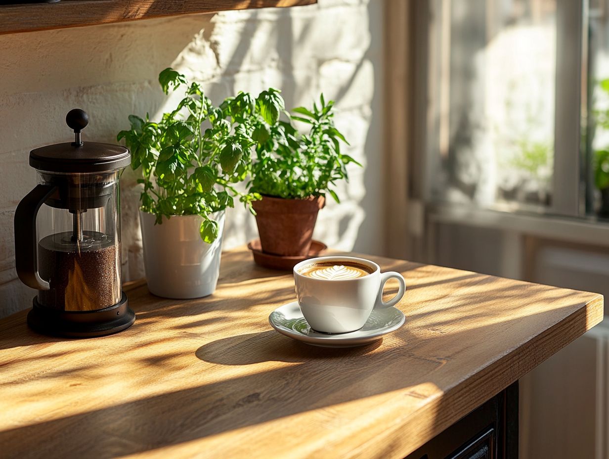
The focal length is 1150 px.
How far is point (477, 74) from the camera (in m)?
2.061
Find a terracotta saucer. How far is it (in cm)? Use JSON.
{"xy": [282, 259], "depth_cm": 157.4}
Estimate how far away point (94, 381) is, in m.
1.211
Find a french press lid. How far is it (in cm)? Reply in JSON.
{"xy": [80, 152], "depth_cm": 129.6}
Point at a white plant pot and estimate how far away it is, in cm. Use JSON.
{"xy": [180, 256], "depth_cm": 144.1}
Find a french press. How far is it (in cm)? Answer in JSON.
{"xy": [73, 236], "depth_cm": 133.4}
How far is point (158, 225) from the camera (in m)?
1.439
